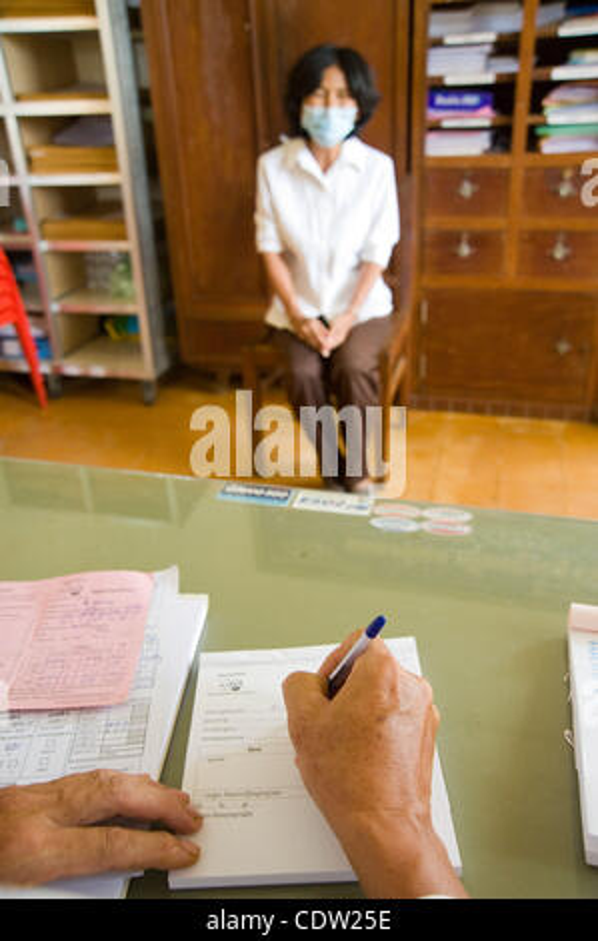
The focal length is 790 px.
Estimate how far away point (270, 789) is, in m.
0.69
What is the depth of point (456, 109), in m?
2.38
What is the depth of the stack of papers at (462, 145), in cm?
242.2
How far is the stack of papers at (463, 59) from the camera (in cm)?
232.6
